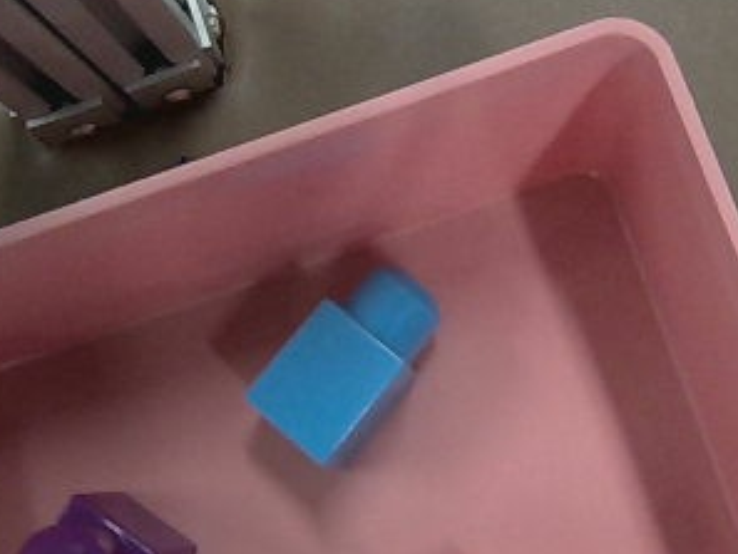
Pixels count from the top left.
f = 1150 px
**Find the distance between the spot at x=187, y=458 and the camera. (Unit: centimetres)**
It's 36.9 centimetres away.

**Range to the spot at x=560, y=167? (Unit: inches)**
It's roughly 14.0 inches from the lens.

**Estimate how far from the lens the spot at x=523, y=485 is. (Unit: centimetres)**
35.3 centimetres.

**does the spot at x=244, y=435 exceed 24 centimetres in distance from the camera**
Yes.

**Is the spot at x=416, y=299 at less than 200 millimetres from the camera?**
No.

